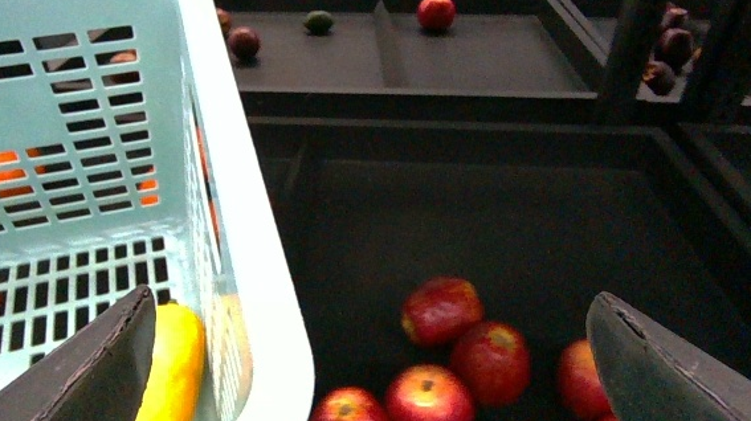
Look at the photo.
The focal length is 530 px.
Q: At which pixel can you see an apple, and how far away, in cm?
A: x=431, y=407, 47.1cm
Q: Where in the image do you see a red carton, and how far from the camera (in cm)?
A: This photo doesn't show any red carton.
